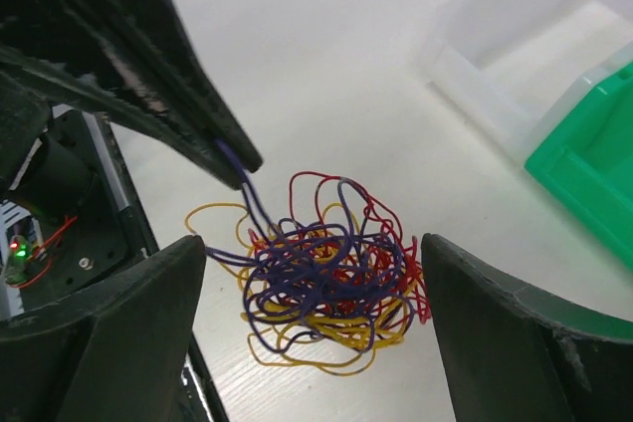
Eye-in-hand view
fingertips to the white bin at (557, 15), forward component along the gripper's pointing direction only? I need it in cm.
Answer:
27cm
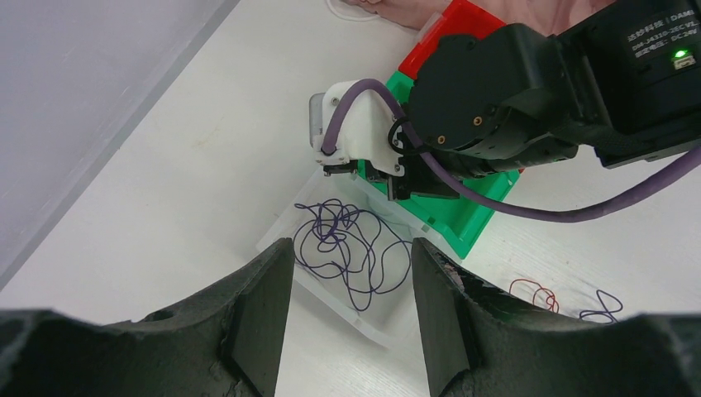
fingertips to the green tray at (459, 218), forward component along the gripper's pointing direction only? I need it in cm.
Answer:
17cm
